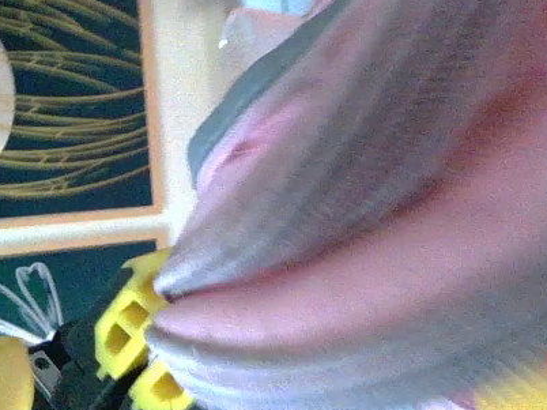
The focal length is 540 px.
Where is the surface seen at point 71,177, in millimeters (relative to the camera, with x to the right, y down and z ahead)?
(-250, -33, 647)

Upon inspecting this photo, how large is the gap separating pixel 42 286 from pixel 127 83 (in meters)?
0.273

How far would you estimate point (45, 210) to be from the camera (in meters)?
0.633

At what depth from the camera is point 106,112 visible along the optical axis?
667 millimetres

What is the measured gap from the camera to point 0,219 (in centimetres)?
61.0

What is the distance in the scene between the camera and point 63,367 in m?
0.202

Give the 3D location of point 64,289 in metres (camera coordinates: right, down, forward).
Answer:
(-0.253, 0.102, 0.642)

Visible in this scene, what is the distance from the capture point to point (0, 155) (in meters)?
0.610

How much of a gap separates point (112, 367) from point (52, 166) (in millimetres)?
503

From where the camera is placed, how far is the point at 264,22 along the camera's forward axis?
0.440m

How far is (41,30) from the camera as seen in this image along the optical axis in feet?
2.068

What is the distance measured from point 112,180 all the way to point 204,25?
250mm

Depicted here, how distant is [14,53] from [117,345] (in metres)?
0.545

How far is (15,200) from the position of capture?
0.617 metres

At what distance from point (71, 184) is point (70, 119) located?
81 mm

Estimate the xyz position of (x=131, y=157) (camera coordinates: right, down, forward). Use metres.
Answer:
(-0.184, -0.062, 0.681)

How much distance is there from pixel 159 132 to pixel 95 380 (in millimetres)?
534

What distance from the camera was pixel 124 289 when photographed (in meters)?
0.196
